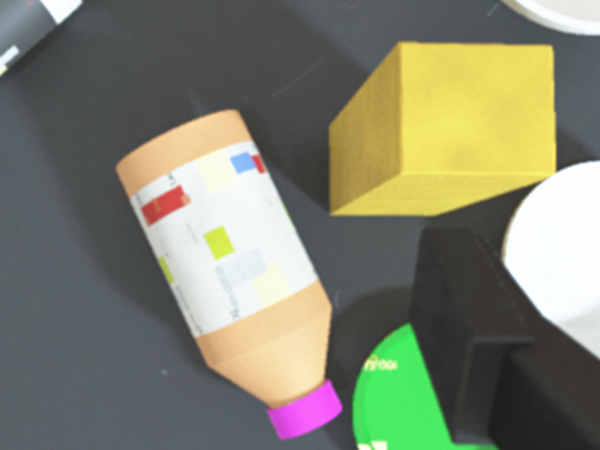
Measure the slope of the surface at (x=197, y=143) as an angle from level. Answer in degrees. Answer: 10
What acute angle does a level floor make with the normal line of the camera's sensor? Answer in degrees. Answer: 81
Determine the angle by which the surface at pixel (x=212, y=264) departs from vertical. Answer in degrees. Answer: 70
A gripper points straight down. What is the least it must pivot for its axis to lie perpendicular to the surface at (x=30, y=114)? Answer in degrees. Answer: 0
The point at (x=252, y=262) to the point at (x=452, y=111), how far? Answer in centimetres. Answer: 11
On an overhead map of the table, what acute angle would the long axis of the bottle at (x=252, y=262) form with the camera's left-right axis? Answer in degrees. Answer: 64
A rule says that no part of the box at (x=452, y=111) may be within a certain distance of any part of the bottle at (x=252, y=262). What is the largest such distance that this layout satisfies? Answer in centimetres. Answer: 2
